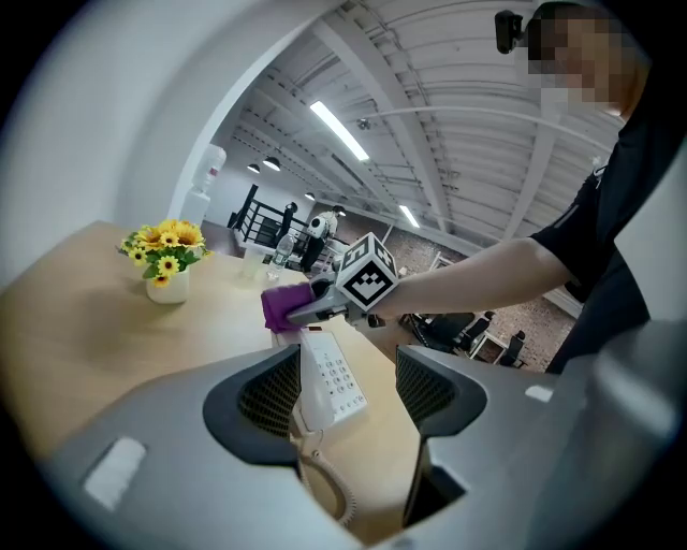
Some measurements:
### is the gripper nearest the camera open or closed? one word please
open

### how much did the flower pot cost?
can't tell from the photo

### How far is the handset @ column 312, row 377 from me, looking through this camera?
0.25 m

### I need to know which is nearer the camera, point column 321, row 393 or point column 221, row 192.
point column 321, row 393

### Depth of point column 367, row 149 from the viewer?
2.90 m

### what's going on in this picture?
a person in a dark shirt is using a hand-held gripper with a marker cube on it to hold something purple over a wooden table with a corded phone and a pot of yellow flowers, seen from between another gripper's jaws.

